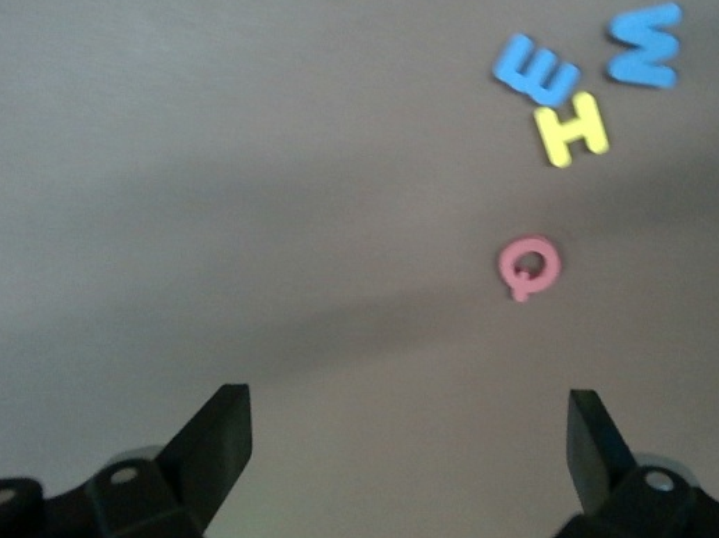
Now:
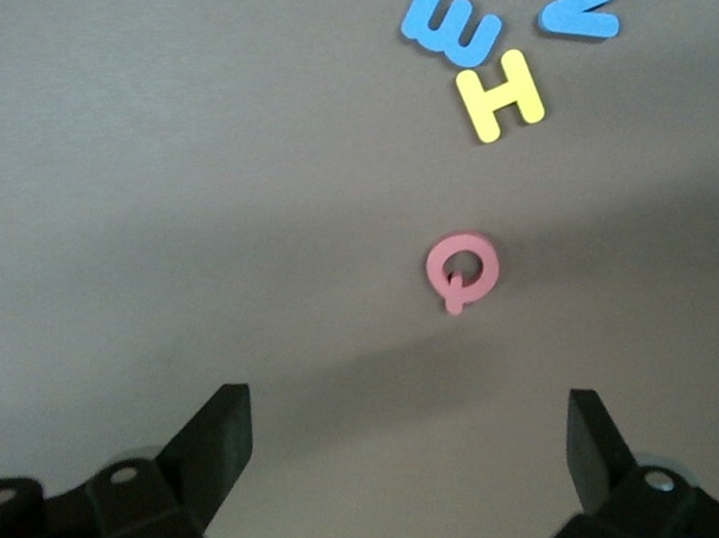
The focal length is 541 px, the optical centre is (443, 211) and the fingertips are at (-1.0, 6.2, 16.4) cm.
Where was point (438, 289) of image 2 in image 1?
[507, 280]
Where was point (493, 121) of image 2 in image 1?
[564, 149]
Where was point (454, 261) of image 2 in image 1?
[522, 259]
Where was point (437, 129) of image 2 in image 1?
[516, 153]
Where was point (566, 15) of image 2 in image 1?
[631, 67]
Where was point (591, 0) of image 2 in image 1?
[654, 56]
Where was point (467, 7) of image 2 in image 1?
[550, 57]
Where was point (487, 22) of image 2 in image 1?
[567, 71]
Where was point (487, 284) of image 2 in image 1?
[548, 279]
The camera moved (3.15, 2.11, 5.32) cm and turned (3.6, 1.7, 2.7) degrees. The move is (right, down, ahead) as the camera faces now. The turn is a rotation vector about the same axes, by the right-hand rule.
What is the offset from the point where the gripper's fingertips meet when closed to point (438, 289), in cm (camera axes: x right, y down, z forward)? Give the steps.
In image 1: (507, 280)
Lens distortion: small
With the camera's turn undone = (507, 280) rotated by (-3.6, -1.7, -2.7) degrees = (495, 312)
Parallax in x = 495 - 438 = 57 px
Pixels from centre = 495 - 443 = 52 px
Depth = (focal length * move right - pixels from centre * move ahead) / parallax = (541 * 3.15 - 52 * 5.32) / 57 = (1704.15 - 276.64) / 57 = 1427.51 / 57 = 25.0 cm
Right of the camera = (x - centre x) * depth / focal length = (438 - 443) * 25.0 / 541 = -0.2 cm
Down from the camera = (y - centre y) * depth / focal length = (289 - 211) * 25.0 / 541 = 3.6 cm
From the fingertips = (right, down, depth) - fingertips = (-0.2, 3.6, 25.0) - (-1.0, 6.2, 16.4) = (0.8, -2.6, 8.6) cm
Between the fingers? no
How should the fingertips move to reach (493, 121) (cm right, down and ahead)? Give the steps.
In image 1: (564, 149)
Lens distortion: small
With the camera's turn undone = (564, 149) rotated by (-3.6, -1.7, -2.7) degrees = (544, 178)
Parallax in y = 178 - 121 = 57 px
Pixels from centre = 178 - 211 = -33 px
Depth = (focal length * move down - pixels from centre * move ahead) / parallax = (541 * 2.11 - (-33) * 5.32) / 57 = (1141.51 - (-175.56)) / 57 = 1317.07 / 57 = 23.1 cm
Right of the camera = (x - centre x) * depth / focal length = (493 - 443) * 23.1 / 541 = 2.1 cm
Down from the camera = (y - centre y) * depth / focal length = (121 - 211) * 23.1 / 541 = -3.8 cm
From the fingertips = (right, down, depth) - fingertips = (2.1, -3.8, 23.1) - (-1.0, 6.2, 16.4) = (3.1, -10.0, 6.7) cm
Between the fingers? no
